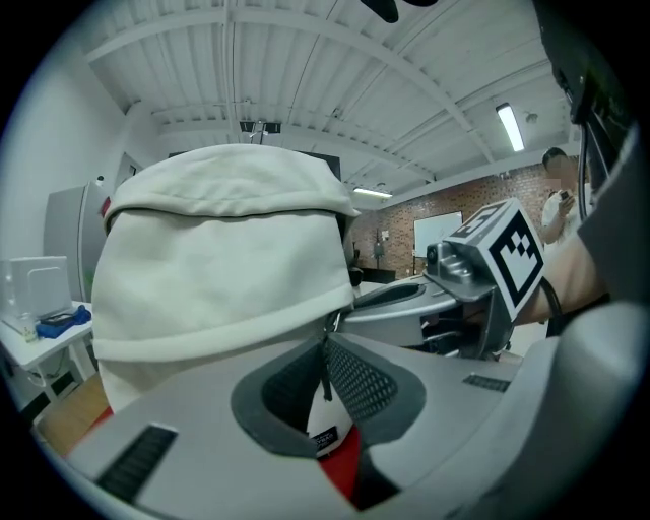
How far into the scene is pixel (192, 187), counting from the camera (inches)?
Roughly 5.1 in

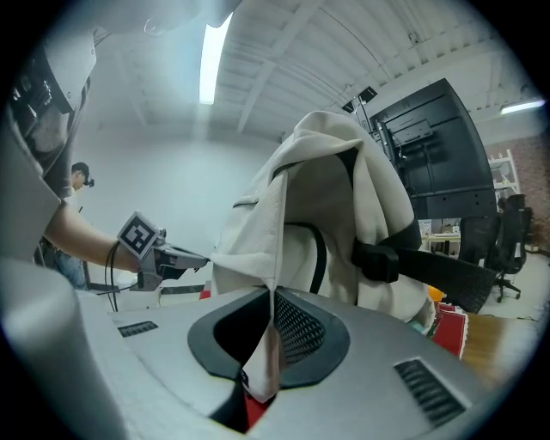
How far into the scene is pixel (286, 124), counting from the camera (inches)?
Roughly 95.7 in

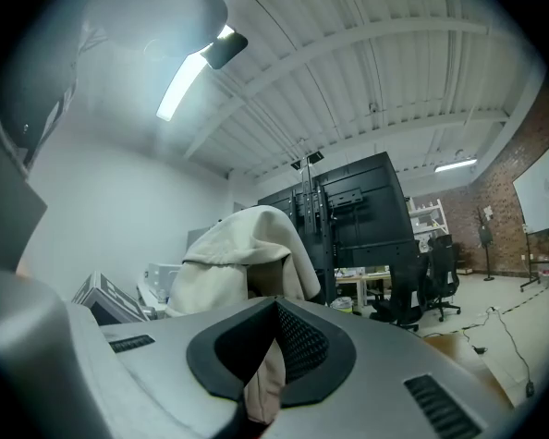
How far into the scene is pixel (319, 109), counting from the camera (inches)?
Roughly 70.9 in

